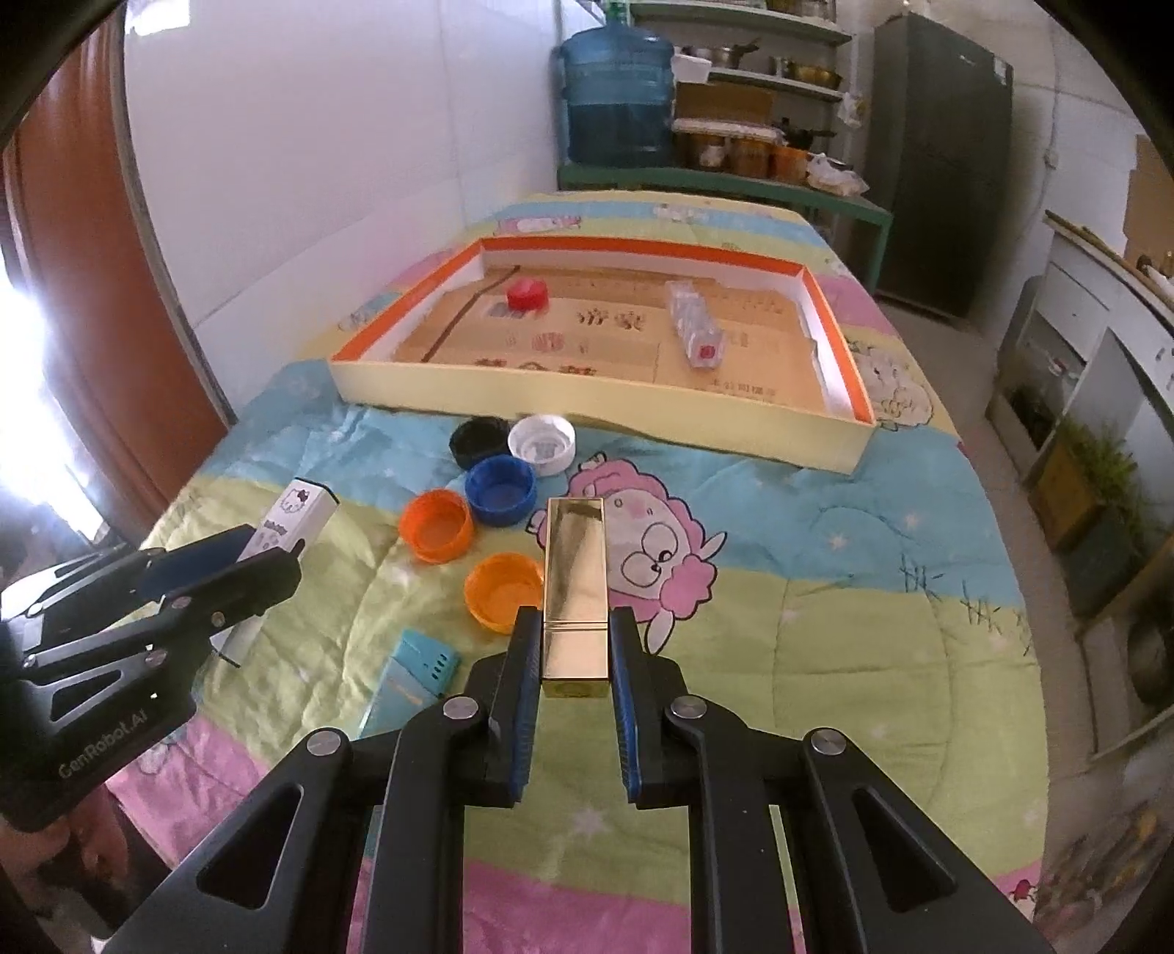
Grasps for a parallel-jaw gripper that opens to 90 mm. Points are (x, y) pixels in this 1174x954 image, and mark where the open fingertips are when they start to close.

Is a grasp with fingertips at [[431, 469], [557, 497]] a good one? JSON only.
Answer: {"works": true}

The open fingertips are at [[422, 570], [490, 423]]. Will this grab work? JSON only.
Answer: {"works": false, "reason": "blocked"}

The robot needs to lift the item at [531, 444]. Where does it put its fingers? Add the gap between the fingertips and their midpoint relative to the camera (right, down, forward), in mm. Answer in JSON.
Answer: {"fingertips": [[431, 479], [564, 500]], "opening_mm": 65, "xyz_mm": [-37, -6, 198]}

